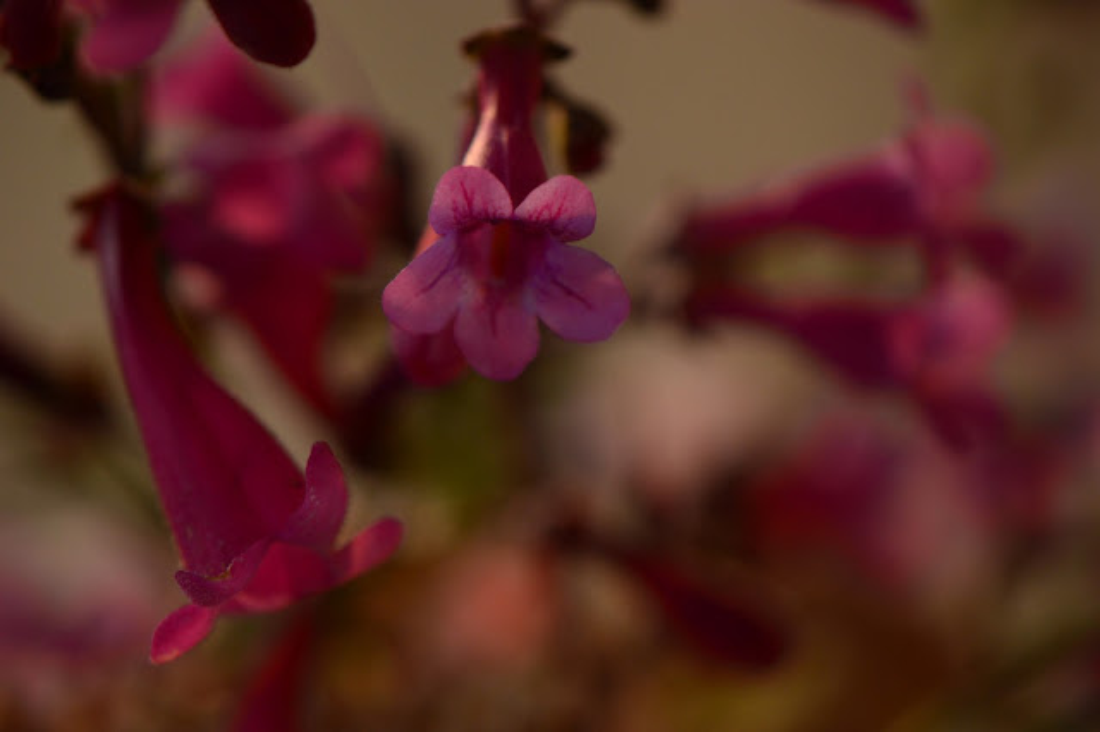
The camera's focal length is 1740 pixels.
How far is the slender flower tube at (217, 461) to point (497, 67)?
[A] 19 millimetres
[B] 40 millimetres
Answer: [A] 19 millimetres
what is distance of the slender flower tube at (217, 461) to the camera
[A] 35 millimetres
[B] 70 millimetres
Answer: [B] 70 millimetres
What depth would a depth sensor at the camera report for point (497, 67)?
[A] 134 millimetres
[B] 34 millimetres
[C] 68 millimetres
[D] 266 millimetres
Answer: [C] 68 millimetres
